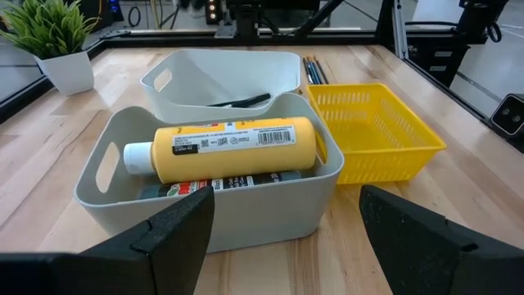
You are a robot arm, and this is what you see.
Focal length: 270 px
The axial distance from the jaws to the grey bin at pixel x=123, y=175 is 0.118 m.
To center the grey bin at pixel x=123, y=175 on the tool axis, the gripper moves 0.137 m left and 0.047 m down.
